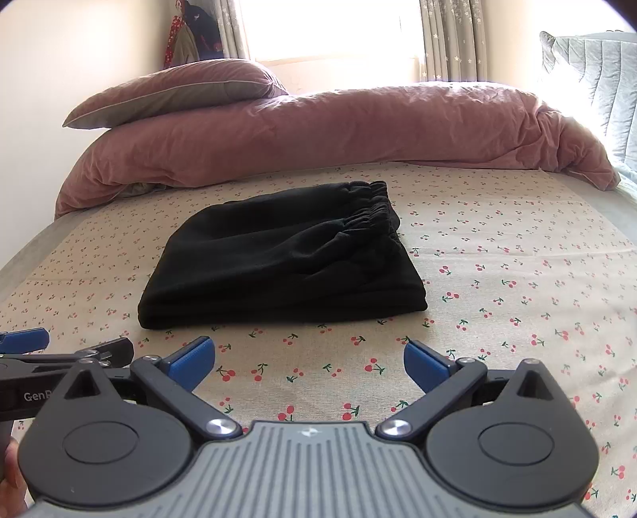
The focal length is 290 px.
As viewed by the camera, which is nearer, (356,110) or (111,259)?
(111,259)

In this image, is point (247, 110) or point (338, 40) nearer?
point (247, 110)

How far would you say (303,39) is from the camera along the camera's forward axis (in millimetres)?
1855

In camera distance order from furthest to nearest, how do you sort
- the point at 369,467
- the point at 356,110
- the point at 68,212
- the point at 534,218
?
1. the point at 68,212
2. the point at 356,110
3. the point at 534,218
4. the point at 369,467

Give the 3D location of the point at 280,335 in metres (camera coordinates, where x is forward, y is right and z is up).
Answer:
(0.282, -0.028, -0.060)

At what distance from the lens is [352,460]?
0.047m

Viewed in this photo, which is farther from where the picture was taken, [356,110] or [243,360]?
[356,110]

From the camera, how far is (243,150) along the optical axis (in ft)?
2.077

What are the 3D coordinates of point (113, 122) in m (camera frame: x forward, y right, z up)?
(0.700, -0.616, 0.471)

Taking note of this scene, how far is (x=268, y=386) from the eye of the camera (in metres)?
0.237

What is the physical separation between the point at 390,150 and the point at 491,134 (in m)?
0.282

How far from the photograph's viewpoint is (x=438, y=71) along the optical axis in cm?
180.2

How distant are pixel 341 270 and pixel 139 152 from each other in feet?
2.260

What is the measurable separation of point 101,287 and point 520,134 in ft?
3.249

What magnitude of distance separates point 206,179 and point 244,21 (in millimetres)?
2190

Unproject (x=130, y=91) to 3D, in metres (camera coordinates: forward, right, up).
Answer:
(0.635, -0.523, 0.530)

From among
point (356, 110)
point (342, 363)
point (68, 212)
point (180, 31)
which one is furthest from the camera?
point (180, 31)

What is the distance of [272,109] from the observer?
61.9cm

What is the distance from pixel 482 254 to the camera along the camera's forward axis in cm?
33.4

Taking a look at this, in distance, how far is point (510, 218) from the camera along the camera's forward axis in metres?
0.414

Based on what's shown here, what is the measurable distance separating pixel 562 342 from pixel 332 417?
0.234 m

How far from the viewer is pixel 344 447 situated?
0.051 meters

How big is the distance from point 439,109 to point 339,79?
180.7cm
